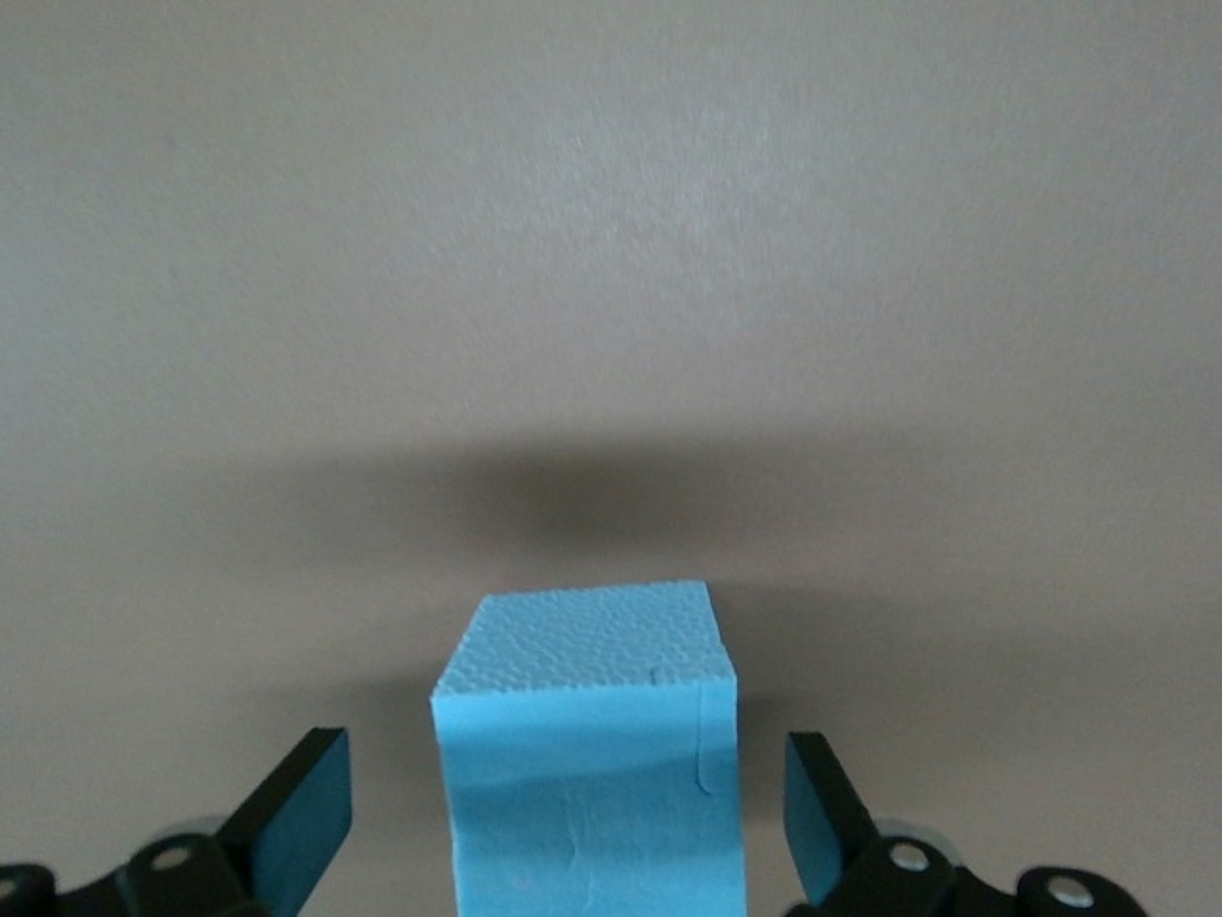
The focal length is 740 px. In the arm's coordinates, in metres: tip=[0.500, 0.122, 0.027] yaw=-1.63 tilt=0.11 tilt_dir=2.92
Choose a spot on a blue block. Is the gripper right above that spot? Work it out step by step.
Blue block: pixel (587, 755)
Going straight down, the gripper lands at: (570, 746)
Error right in the image ≈ 0.005 m
Error up in the image ≈ 0.014 m
Image right, in the arm's axes = (cos(yaw), sin(yaw)) = (cos(-1.63), sin(-1.63)) = (-0.059, -0.998)
Image up, in the arm's axes = (-sin(yaw), cos(yaw)) = (0.998, -0.059)
Move = error right × image right + error up × image up = 0.005 × (-0.059, -0.998) + 0.014 × (0.998, -0.059) = (0.014, -0.006) m
Target = tip + move = (0.500, 0.122) + (0.014, -0.006) = (0.514, 0.116) m
Length of the move = √(0.014² + (-0.006)²) = 0.015 m
Lined up (within 0.02 m)? 0.015 < 0.02, so yes
